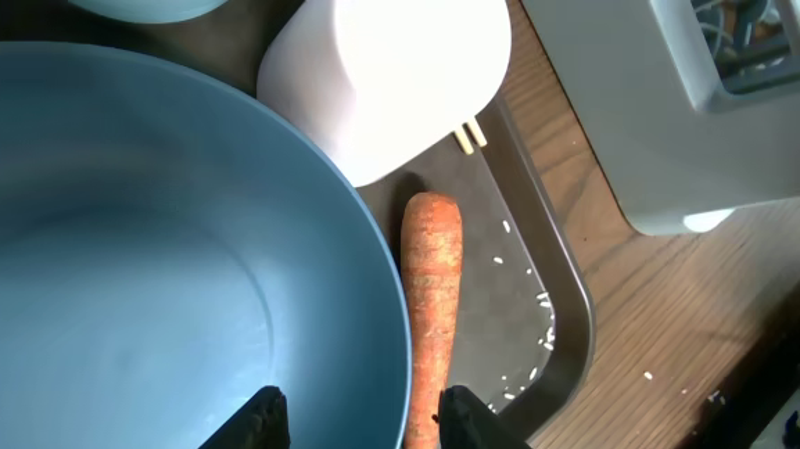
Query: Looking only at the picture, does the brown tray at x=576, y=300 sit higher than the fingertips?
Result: Yes.
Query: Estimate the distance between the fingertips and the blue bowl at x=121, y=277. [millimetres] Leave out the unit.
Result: 120
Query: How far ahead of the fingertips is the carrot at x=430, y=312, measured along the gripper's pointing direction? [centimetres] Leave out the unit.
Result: 9.1
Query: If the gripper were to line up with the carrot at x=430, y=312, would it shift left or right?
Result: right
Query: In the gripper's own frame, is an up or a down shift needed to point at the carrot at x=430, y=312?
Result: down
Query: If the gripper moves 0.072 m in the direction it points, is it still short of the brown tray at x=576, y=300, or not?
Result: Yes.
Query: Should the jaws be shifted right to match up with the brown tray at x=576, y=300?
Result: Yes.
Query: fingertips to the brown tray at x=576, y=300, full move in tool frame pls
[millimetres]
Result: right: 114, then down: 55, then forward: 130
